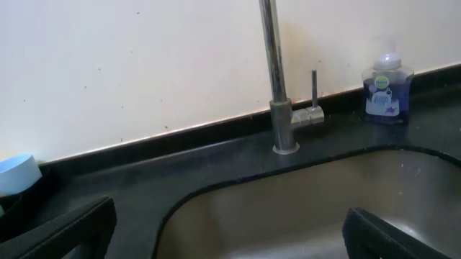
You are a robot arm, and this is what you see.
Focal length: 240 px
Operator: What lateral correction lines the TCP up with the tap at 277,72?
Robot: Centering the tool tip on the tap at 277,72 calls for a sideways translation of 6.7 cm right.
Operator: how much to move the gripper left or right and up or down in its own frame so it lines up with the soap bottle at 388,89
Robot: Aligning the claw with the soap bottle at 388,89 in the gripper frame takes 26.1 cm right and 5.0 cm down.
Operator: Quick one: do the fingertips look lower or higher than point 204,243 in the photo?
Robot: The fingertips are higher in the photo.
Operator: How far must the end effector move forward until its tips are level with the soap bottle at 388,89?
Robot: The remaining forward travel before the fingers are even with the soap bottle at 388,89 is 31.1 cm.
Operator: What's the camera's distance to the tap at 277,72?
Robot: The tap at 277,72 has a depth from the camera of 35.3 cm.
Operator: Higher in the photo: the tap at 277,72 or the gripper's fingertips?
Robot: The tap at 277,72 is higher in the photo.
